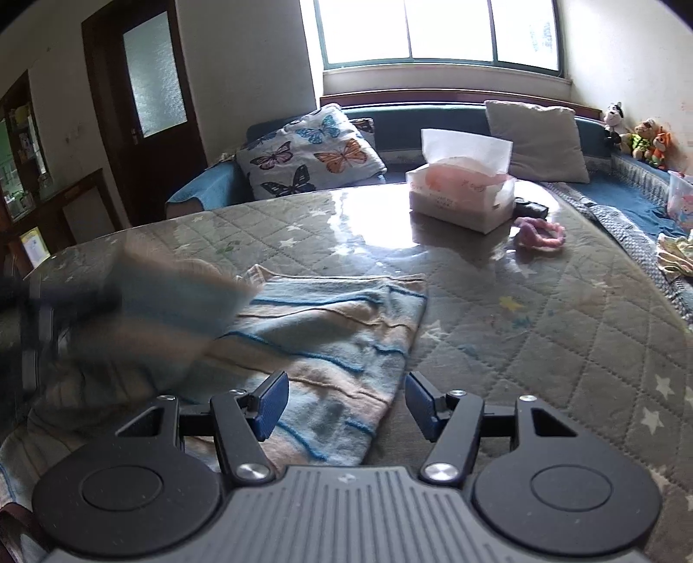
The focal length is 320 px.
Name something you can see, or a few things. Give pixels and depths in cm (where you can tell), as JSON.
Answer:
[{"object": "plain grey cushion", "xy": [535, 140], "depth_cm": 137.5}, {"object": "worktop", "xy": [542, 329], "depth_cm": 22.0}, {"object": "bright window", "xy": [438, 32]}, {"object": "blue-and-beige striped knitted garment", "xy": [329, 342], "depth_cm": 24.2}, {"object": "butterfly-print cushion", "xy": [311, 151], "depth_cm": 137.6}, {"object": "pink fuzzy hair tie", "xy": [539, 234]}]

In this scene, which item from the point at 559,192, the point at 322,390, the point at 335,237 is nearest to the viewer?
the point at 322,390

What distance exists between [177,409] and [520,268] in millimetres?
309

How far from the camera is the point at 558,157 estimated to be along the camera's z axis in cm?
136.5

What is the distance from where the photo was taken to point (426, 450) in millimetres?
164

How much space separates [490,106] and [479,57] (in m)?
1.02

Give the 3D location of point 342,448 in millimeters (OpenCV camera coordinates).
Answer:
(-2, 84, 169)

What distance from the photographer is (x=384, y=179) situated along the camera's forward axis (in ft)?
4.79

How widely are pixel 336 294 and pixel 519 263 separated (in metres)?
0.19

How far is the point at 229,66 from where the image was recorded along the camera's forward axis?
1.46 metres

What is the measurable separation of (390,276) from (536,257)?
0.16m

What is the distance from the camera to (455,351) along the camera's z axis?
0.718ft

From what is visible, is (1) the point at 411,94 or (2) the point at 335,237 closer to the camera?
(2) the point at 335,237

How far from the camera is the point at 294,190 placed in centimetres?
136.5

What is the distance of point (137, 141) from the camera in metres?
1.91

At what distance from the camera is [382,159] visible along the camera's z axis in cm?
164.9

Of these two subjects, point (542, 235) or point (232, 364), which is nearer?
point (232, 364)

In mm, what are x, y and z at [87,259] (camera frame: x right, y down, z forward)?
(-521, -81, 490)
